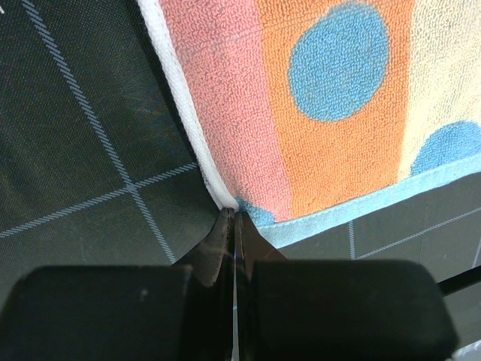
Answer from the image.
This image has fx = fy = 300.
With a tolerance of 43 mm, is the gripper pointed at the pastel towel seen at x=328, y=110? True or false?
false
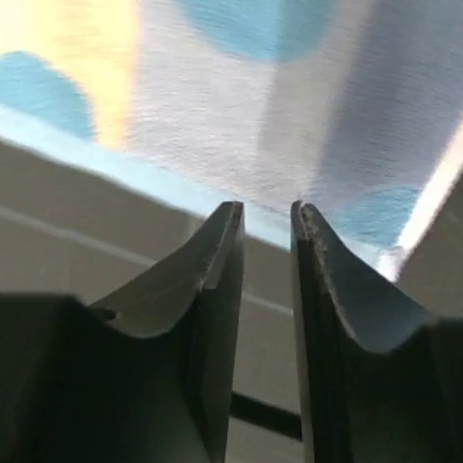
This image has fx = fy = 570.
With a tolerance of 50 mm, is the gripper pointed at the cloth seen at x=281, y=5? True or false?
true
